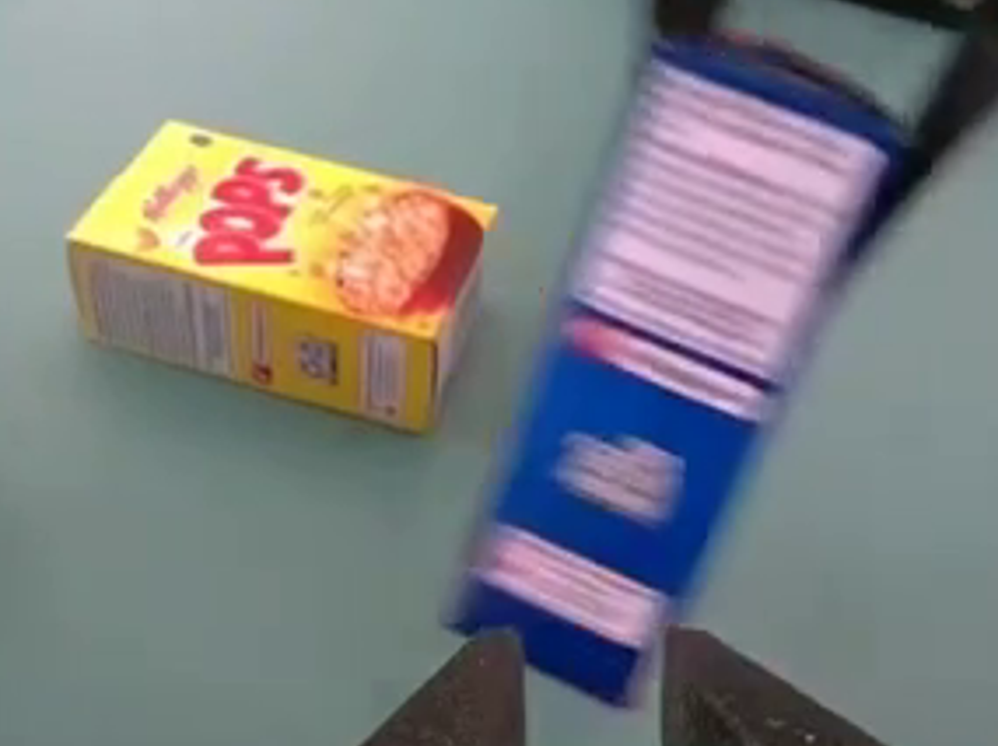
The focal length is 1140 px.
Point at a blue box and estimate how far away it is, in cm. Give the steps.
Location: (751, 169)
Edges: (557, 321), (775, 416)
Span in the image = sqrt((775 - 557)^2 + (416 - 321)^2) = 238 px
Actual span ≈ 4.1 cm
Distance = focal length * actual span / span in the image = 1140 * 4.1 / 238 = 19.6 cm
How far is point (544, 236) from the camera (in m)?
0.441
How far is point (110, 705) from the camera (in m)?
0.295
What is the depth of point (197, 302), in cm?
35.1
